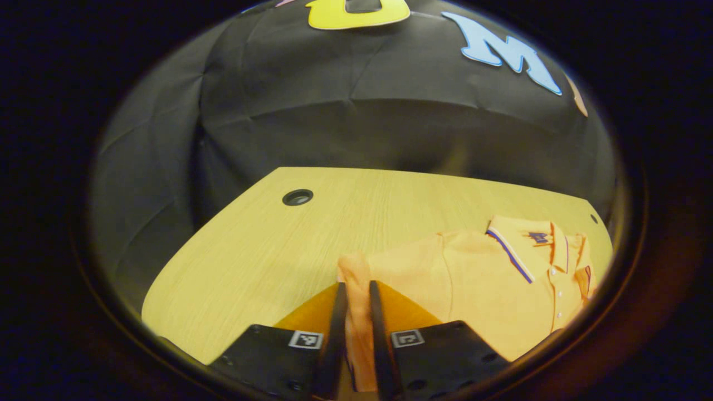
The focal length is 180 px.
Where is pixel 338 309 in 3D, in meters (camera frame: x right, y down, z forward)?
(-0.011, 0.075, 0.095)

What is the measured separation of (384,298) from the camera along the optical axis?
11.1 centimetres

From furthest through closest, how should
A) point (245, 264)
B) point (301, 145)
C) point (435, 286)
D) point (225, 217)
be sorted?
1. point (301, 145)
2. point (225, 217)
3. point (245, 264)
4. point (435, 286)

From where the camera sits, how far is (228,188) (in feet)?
2.045

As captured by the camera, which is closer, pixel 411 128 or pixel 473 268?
pixel 473 268

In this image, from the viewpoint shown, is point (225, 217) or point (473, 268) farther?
point (225, 217)

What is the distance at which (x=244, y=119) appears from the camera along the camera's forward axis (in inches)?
16.70

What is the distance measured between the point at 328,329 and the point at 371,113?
1.395 feet

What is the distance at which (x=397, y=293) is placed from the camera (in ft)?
0.383

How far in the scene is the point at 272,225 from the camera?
0.255 meters

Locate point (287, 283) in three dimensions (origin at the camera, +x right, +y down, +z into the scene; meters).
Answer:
(-0.077, 0.099, 0.172)

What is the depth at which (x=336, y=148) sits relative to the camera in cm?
43.0

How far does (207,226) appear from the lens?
0.247 m

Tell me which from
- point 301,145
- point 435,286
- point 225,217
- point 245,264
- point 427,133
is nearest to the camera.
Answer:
point 435,286

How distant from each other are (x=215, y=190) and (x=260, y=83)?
0.594 m

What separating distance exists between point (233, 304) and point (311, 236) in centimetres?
15.1

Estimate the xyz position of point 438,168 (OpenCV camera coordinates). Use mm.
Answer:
(202, -103, 393)

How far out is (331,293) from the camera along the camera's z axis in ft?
0.387

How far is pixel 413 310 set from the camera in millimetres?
90

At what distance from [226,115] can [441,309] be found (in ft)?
2.517

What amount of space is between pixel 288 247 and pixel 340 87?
39.6 cm

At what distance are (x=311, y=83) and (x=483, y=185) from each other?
1.681ft
